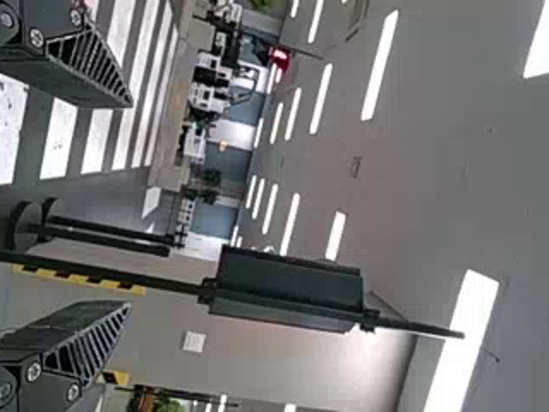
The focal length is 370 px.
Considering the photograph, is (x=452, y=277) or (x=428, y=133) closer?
(x=452, y=277)

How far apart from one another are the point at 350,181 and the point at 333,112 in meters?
1.642

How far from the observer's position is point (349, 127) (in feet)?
15.911

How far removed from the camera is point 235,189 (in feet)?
30.872

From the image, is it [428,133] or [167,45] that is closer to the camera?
[428,133]

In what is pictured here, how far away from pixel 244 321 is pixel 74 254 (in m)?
1.146

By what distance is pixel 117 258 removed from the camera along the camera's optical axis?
2369 mm

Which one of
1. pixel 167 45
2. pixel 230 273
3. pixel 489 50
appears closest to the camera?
pixel 230 273

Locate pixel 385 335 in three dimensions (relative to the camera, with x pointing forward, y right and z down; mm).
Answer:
(2555, 753, 885)

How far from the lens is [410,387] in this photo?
2.543 metres

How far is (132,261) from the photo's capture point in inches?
93.48

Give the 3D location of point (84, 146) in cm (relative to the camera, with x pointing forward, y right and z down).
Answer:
(286.1, -149.0, -46.7)

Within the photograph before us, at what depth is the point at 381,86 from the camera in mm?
4144

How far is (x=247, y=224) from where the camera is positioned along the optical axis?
30.915 ft

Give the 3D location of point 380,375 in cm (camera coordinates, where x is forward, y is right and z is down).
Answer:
(256.2, 72.1, 116.0)

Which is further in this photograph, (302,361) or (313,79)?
(313,79)

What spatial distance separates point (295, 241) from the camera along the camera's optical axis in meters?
6.205

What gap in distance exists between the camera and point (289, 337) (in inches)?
95.62

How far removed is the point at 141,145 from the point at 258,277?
3.772 metres

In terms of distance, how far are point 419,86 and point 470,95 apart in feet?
2.551

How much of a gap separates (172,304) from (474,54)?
272.3 centimetres

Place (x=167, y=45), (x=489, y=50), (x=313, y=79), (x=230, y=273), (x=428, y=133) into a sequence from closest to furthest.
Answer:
1. (x=230, y=273)
2. (x=489, y=50)
3. (x=428, y=133)
4. (x=167, y=45)
5. (x=313, y=79)

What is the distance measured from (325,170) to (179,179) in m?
2.717
